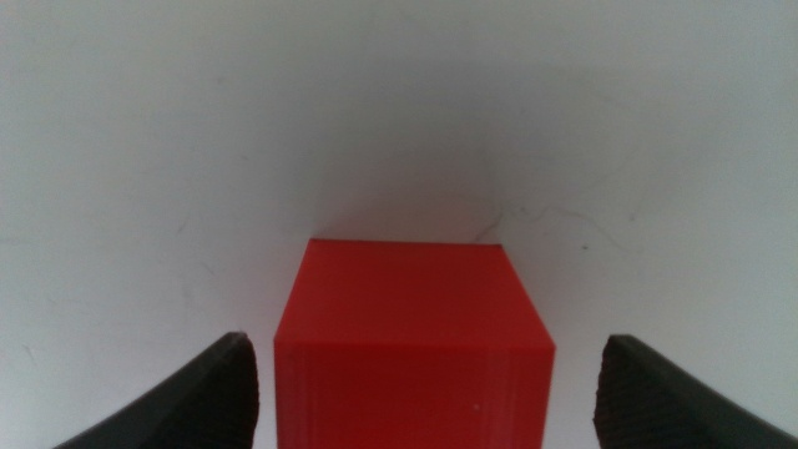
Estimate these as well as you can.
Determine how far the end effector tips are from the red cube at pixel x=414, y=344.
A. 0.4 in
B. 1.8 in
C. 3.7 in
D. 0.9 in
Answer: D
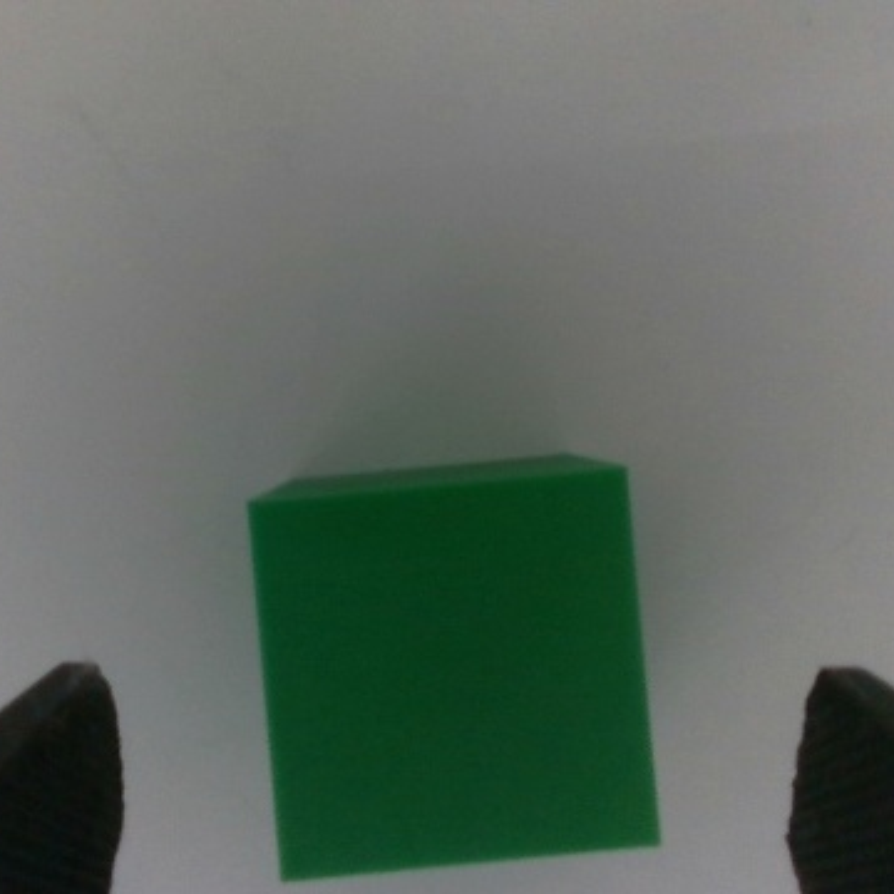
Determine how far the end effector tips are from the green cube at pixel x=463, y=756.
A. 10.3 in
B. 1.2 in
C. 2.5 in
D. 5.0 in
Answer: B
